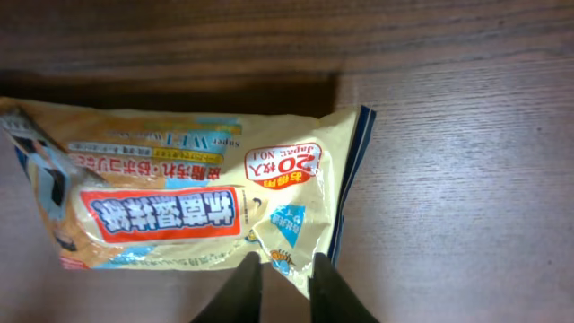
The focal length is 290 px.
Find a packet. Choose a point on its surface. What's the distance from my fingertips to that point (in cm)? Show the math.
Where the fingertips would meet: at (283, 267), depth ≈ 9.5 cm
Packet: at (174, 191), depth ≈ 15.2 cm
Forward = object depth - fingertip depth = 15.2 - 9.5 = 5.7 cm
Right of the fingertips ≈ -5.7 cm
Down from the fingertips ≈ -1.9 cm
Distance = sqrt(forward^2 + right^2 + down^2) = sqrt(5.7^2 + (-5.7)^2 + (-1.9)^2) = 8.3 cm
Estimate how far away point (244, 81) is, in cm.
15.9
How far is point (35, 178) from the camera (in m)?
0.170
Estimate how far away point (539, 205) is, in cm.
19.2
